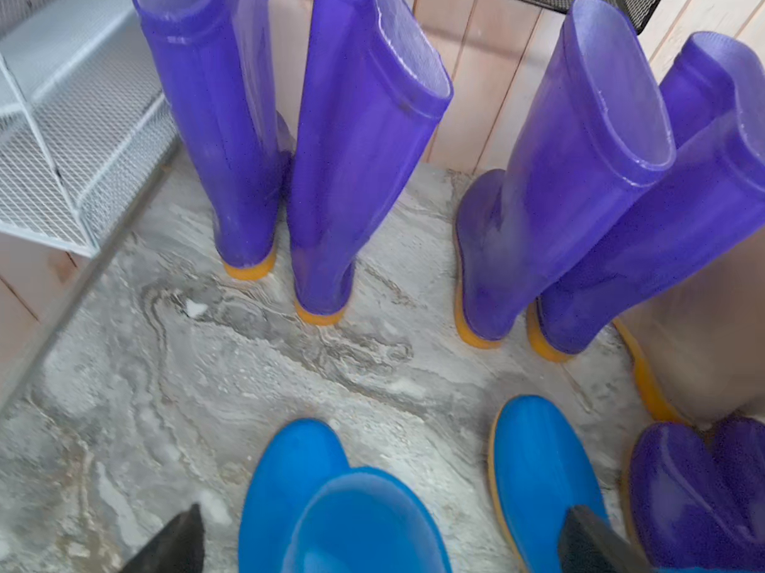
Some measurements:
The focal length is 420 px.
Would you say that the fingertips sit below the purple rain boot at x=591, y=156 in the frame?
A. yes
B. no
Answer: A
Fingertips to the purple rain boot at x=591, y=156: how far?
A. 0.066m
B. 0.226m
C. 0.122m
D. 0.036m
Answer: B
